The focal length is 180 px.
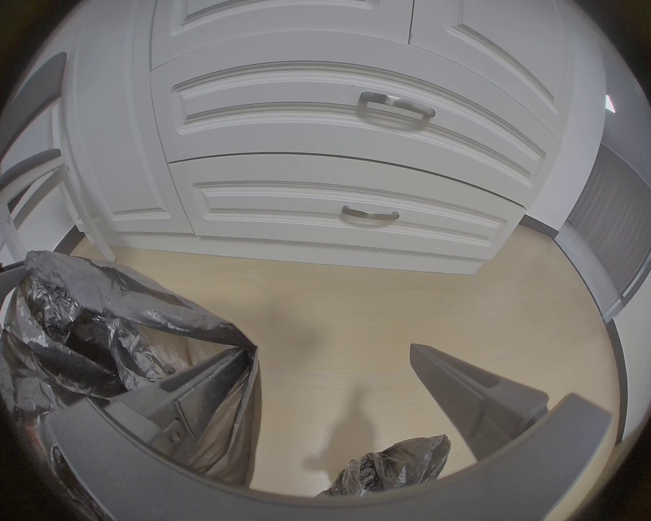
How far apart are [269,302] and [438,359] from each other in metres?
0.345

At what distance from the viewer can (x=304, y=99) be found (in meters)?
0.186

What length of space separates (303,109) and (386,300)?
394 millimetres

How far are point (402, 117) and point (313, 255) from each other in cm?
32.6

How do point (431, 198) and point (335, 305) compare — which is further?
point (335, 305)

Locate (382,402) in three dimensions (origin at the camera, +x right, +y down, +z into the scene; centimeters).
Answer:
(9.8, 24.0, 24.0)

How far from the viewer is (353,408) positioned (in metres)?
0.234

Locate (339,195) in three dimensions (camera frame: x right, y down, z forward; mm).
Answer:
(26, -115, 298)

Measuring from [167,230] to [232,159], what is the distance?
0.292 meters

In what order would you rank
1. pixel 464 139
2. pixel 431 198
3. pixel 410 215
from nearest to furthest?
pixel 464 139
pixel 431 198
pixel 410 215

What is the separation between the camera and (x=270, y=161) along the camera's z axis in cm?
25.4

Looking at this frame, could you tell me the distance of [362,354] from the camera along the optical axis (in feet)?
0.987

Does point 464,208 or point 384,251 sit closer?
point 464,208

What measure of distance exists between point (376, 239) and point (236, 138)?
0.323 meters

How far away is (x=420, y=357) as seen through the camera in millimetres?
81

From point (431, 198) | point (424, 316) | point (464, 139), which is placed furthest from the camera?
point (424, 316)

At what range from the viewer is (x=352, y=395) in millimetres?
250

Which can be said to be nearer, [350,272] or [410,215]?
[410,215]

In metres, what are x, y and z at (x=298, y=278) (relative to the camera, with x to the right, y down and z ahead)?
(-0.063, 0.041, 0.411)

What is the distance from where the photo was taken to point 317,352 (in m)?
0.300

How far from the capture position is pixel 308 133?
0.222 m

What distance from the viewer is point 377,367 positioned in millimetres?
284

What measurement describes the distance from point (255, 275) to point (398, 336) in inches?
13.65
